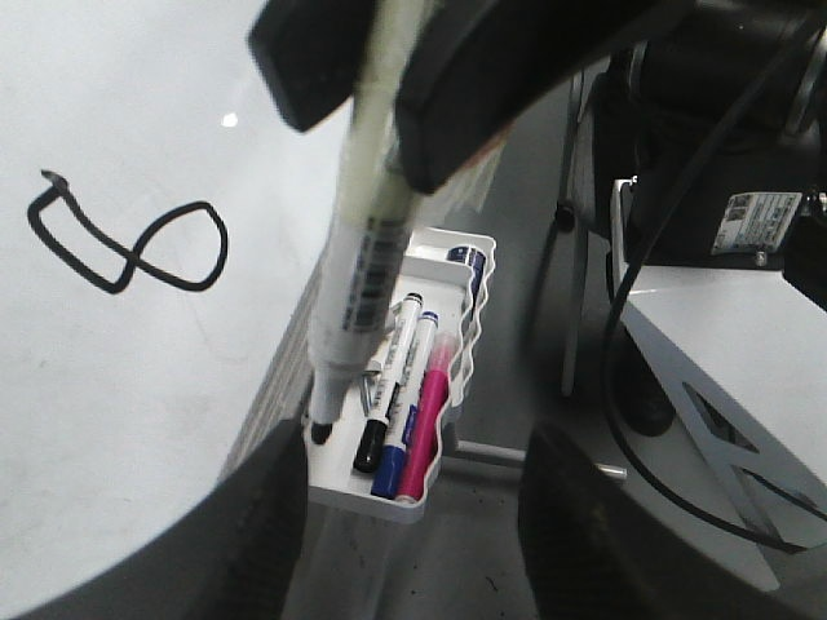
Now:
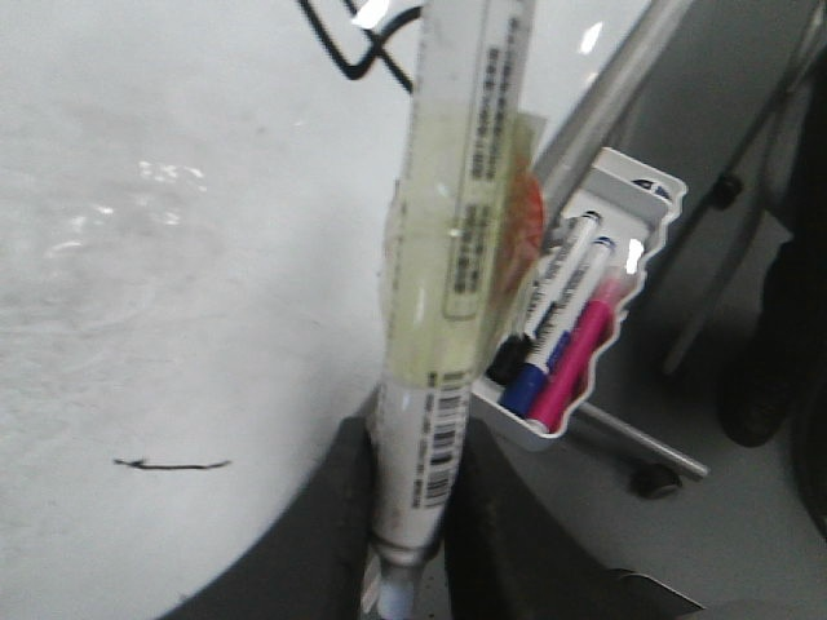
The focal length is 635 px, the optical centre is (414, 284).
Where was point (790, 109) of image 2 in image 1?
[580, 141]
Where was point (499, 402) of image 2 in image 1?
[371, 490]
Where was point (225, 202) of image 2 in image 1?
[21, 431]
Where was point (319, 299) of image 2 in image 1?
[128, 478]
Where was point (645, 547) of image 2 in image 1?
hidden
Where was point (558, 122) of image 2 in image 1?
[318, 257]
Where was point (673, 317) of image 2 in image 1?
[557, 339]
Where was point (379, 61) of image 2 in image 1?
[138, 270]
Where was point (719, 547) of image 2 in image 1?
hidden
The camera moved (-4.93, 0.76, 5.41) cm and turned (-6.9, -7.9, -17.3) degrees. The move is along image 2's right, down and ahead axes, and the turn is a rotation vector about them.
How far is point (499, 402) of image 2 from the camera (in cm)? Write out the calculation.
Same point in image 1: (371, 490)
Lens distortion: small
Without the rotation = (371, 490) rotated by (6.9, 7.9, 17.3) degrees = (411, 400)
Parallax in x = 411 - 499 = -88 px
Pixels from centre = 411 - 414 = -3 px
Depth = (focal length * move right - pixels from centre * move ahead) / parallax = (635 * (-4.93) - (-3) * 5.41) / (-88) = (-3130.55 - (-16.23)) / (-88) = -3114.32 / (-88) = 35.4 cm
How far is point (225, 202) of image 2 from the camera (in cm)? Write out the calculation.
Same point in image 1: (21, 431)
Lens distortion: small
Without the rotation = (21, 431) rotated by (6.9, 7.9, 17.3) degrees = (123, 245)
Parallax in x = 123 - 225 = -102 px
Pixels from centre = 123 - 414 = -291 px
Depth = (focal length * move right - pixels from centre * move ahead) / parallax = (635 * (-4.93) - (-291) * 5.41) / (-102) = (-3130.55 - (-1574.31)) / (-102) = -1556.24 / (-102) = 15.3 cm
